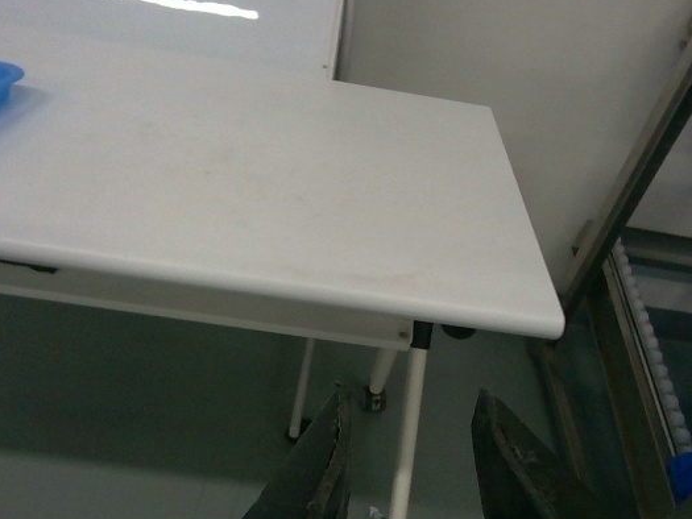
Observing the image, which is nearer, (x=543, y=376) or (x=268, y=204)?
(x=268, y=204)

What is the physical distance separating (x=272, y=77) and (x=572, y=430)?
38.62 inches

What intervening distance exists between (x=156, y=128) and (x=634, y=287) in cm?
109.2

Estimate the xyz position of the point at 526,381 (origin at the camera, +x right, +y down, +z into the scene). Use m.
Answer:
(0.476, 0.324, 1.367)

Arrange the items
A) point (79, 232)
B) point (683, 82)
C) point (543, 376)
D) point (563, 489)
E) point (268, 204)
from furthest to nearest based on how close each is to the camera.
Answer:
point (543, 376) > point (683, 82) > point (268, 204) > point (79, 232) > point (563, 489)

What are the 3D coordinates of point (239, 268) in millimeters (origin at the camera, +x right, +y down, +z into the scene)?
(-91, 8, 460)

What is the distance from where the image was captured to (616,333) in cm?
111.8

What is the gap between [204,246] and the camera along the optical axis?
18.77 inches

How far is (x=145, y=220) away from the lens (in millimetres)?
496

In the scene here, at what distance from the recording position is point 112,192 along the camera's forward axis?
20.63 inches

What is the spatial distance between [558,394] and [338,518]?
4.310 ft

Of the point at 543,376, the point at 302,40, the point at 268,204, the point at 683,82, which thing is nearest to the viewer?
the point at 268,204

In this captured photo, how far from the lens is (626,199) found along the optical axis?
109.3cm

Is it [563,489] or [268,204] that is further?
[268,204]

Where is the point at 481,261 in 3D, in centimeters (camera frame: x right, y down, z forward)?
(13.3, 0.3, 51.8)

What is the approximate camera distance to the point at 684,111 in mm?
973

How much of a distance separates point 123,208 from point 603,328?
105.4 cm

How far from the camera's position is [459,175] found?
652mm

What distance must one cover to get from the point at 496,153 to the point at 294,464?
2.268 feet

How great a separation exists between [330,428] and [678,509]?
3.015ft

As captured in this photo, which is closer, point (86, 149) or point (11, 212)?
point (11, 212)

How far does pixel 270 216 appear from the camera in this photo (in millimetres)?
527

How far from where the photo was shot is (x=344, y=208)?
0.556 meters
